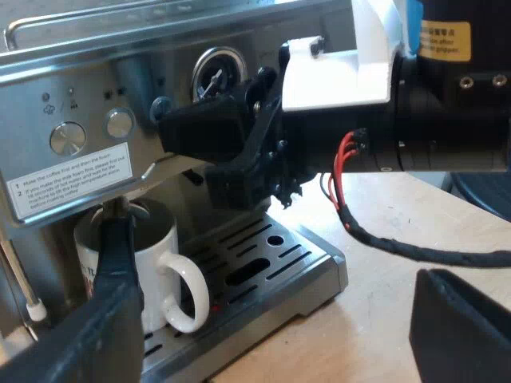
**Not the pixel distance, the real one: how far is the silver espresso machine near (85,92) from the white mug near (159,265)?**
0.167 metres

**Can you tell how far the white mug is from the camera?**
0.383 metres

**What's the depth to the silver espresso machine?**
0.255 metres

